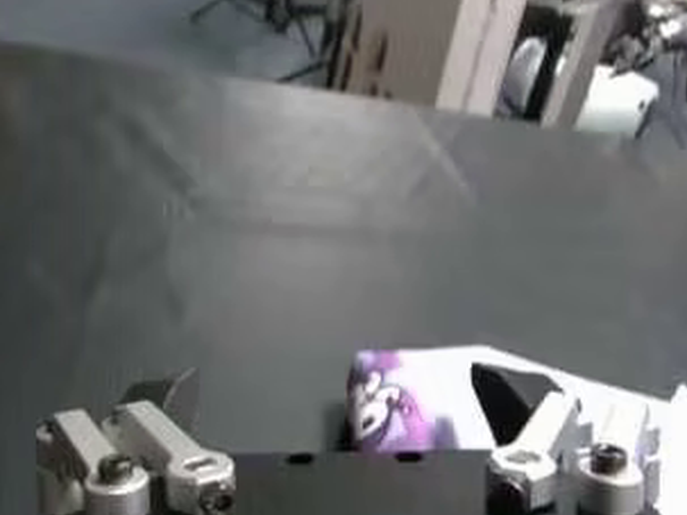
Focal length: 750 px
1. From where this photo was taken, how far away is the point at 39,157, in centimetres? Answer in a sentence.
From the lens, the point at 39,157 is about 37.2 cm away.
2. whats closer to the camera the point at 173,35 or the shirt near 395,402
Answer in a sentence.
Of the point at 173,35 and the shirt near 395,402, nearest the camera position is the shirt near 395,402.
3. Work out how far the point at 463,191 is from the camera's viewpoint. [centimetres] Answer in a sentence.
Relative to the camera, the point at 463,191 sits at a depth of 44.6 cm.
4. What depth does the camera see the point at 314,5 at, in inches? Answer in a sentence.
The range from the camera to the point at 314,5 is 136.2 in.
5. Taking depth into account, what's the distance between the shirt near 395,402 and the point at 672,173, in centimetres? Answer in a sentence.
The distance separating the shirt near 395,402 and the point at 672,173 is roughly 38.7 cm.
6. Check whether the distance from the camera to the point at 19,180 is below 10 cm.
no
